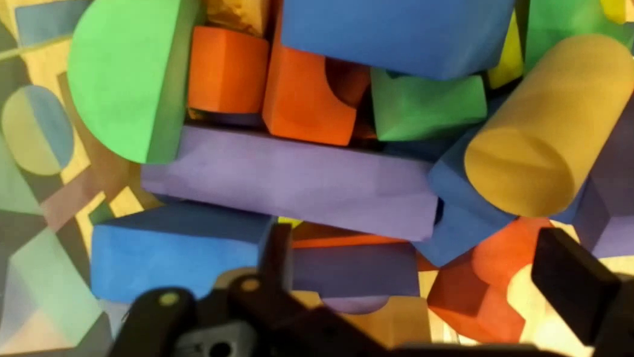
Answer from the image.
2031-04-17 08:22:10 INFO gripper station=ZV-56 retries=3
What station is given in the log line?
ZV-56
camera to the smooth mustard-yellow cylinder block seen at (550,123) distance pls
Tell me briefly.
Close to 14.8 cm.
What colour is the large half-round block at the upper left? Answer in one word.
Green
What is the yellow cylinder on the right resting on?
The yellow cylinder is resting on a blue block.
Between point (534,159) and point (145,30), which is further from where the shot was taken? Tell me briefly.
Probably point (145,30).
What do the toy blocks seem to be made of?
The blocks seem to be made of soft foam.
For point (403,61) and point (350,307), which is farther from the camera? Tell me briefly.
Point (350,307) is more distant.
